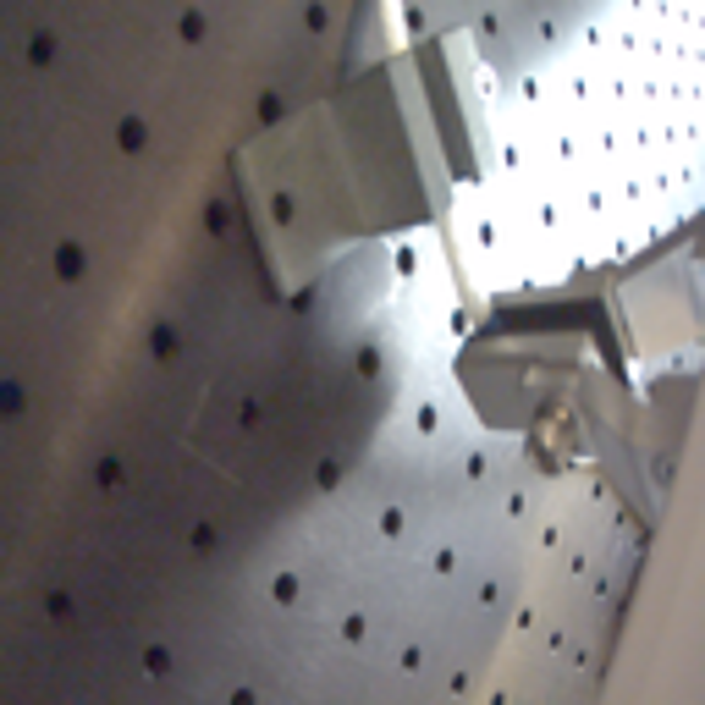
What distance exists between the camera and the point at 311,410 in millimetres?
140

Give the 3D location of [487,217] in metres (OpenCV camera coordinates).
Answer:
(0.040, -0.033, 0.175)

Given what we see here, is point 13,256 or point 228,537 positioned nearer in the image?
point 13,256

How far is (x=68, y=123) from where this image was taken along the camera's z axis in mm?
104

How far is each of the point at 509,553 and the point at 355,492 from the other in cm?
6.9

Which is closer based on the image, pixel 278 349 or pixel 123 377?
pixel 123 377

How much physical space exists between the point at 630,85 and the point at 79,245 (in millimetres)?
234

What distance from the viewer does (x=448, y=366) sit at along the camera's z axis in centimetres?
16.7

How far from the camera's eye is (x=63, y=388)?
0.10m

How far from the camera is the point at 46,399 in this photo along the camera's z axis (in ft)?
0.34

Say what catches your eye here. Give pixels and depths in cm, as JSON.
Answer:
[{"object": "bracket", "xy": [360, 151], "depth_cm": 13.4}]

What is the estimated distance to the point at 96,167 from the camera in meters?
0.11

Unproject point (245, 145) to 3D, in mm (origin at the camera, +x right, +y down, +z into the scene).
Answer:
(-25, -35, 124)

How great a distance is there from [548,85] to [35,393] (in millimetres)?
181

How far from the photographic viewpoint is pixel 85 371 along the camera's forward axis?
10.8cm

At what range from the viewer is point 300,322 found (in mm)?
138

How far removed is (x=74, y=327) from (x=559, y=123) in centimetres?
17.1

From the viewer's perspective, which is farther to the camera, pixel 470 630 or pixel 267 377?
pixel 470 630
